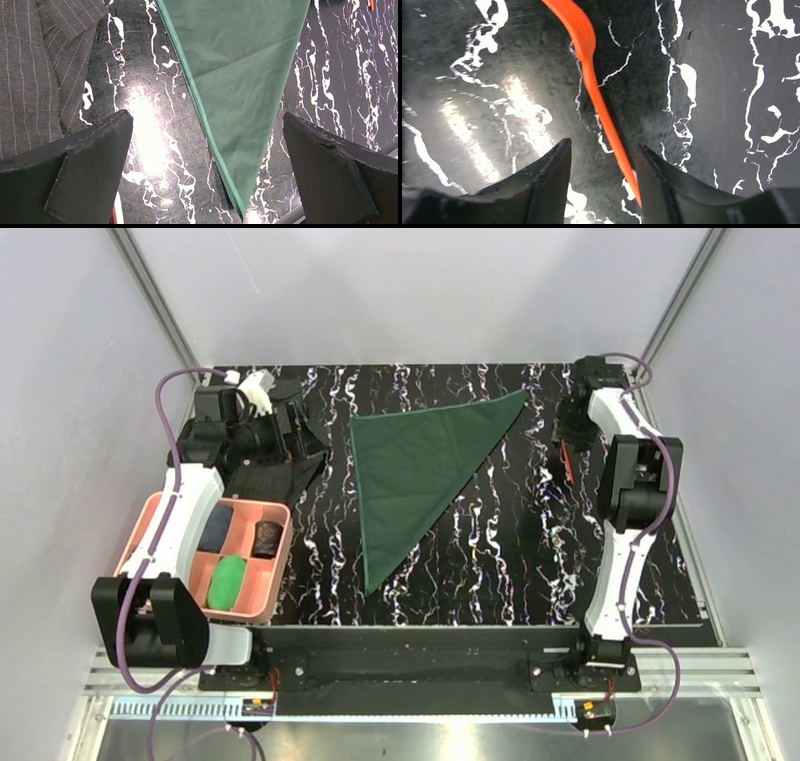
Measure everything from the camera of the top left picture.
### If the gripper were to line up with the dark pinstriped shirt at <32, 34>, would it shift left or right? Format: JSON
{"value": "left"}

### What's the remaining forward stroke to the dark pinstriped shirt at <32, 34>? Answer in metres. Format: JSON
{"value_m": 0.108}

